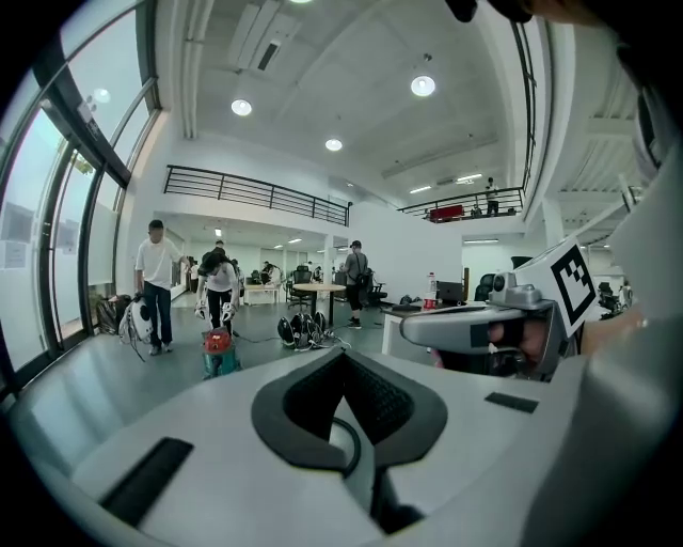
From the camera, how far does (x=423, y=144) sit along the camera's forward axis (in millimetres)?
4897

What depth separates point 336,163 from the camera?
5.848 m

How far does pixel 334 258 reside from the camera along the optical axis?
5632 mm

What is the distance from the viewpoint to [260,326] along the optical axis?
270.3 cm

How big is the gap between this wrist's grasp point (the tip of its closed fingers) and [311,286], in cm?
270.1

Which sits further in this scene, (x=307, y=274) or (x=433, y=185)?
(x=433, y=185)

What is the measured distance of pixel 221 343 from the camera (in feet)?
3.772

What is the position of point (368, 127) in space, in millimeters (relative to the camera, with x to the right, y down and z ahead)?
(914, -4805, 4333)

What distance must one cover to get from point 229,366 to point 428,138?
310.14 inches

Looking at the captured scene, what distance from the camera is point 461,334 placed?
100 mm

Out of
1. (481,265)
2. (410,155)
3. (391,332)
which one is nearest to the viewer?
(391,332)

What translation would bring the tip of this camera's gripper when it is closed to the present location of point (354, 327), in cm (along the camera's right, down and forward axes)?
(24.4, 102.7, 283.5)

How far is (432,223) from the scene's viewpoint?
3.919 metres

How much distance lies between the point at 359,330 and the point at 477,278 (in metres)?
4.999

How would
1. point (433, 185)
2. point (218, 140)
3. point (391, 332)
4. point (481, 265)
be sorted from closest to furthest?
1. point (391, 332)
2. point (218, 140)
3. point (481, 265)
4. point (433, 185)

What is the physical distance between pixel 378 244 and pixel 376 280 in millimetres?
1190

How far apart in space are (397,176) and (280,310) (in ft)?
26.689

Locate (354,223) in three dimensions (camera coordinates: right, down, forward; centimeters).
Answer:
(51.1, -179.2, 603.5)

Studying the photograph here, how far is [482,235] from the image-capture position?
416.1 centimetres

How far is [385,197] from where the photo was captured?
25.564 feet

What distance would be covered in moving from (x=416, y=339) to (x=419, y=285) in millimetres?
4491

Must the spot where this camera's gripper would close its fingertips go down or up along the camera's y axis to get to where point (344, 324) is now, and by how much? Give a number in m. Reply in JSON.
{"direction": "down", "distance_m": 1.029}

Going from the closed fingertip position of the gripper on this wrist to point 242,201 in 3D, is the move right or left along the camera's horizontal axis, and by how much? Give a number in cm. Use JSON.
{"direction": "left", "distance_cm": 285.4}

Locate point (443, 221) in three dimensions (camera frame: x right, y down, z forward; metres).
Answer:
(3.735, -1.790, 5.211)

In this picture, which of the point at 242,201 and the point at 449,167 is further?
the point at 449,167

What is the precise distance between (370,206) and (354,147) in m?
2.619

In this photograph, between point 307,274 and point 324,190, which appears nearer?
point 307,274
